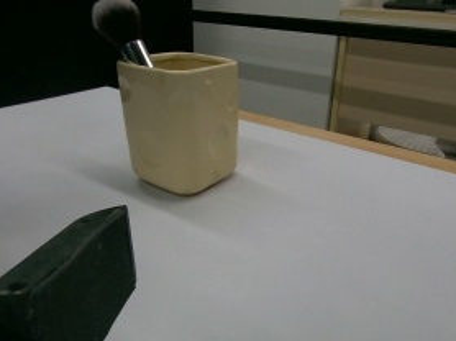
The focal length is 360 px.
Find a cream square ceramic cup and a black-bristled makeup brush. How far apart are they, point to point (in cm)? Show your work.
Cream square ceramic cup: at (177, 122), depth ~ 27.8 cm
Black-bristled makeup brush: at (118, 27), depth ~ 28.1 cm
Offset in the image plane ~ 9.0 cm
Depth offset = 28.1 - 27.8 = 0.3 cm
Straight-line distance = sqrt(offset in the image plane**2 + depth offset**2) = sqrt(9.0**2 + 0.3**2) = 9.0 cm
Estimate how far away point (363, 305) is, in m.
0.21
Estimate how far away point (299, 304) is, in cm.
21.2
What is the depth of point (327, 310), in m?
0.21
